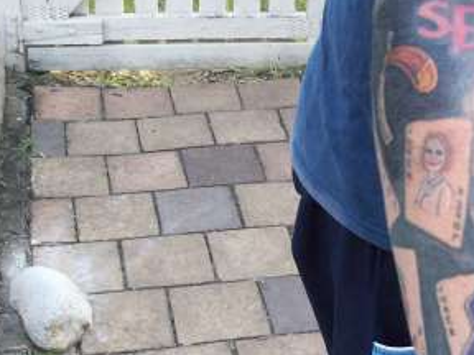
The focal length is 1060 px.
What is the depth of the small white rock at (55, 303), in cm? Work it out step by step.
Edge pixels: (50, 267), (51, 352)
Real size: about 16.9 cm
Size in the image = sqrt((51 - 50)^2 + (352 - 267)^2) = 85 px
Distance = focal length * real size / size in the image = 1060 * 16.9 / 85 = 210.8 cm
